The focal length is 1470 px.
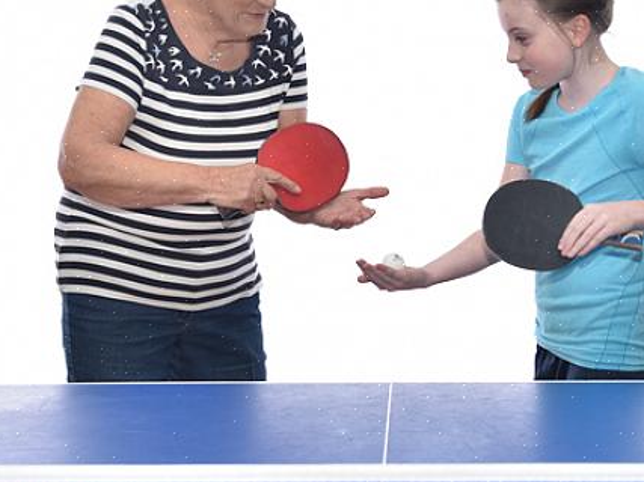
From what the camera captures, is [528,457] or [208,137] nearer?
[528,457]

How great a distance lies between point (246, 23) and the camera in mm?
3150

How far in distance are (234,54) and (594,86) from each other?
80 centimetres

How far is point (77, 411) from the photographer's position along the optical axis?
3.07 m

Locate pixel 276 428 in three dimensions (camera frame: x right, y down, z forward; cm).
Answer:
(-9, 37, 289)

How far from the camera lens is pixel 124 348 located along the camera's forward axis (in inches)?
130

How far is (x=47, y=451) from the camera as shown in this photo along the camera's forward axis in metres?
2.76

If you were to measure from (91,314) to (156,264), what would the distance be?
0.61 feet

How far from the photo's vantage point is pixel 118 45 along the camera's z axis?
122 inches

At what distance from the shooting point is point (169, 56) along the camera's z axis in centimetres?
317

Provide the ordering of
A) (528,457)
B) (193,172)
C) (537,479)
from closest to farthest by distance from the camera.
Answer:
1. (537,479)
2. (528,457)
3. (193,172)

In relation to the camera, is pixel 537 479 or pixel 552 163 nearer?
pixel 537 479

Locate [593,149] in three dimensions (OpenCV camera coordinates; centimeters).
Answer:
(59, -20, 317)

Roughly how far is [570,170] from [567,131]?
9 cm

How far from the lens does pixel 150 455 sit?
2.71 meters

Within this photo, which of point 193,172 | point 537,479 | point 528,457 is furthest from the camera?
point 193,172

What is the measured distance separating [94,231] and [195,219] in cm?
22

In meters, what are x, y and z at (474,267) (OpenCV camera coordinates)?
(0.36, 0.06, 3.44)

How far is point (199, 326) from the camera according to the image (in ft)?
11.0

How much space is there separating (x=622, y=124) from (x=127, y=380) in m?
1.24

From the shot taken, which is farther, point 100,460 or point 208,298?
point 208,298

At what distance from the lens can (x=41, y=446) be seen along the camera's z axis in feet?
9.20

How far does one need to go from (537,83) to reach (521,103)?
0.81 ft
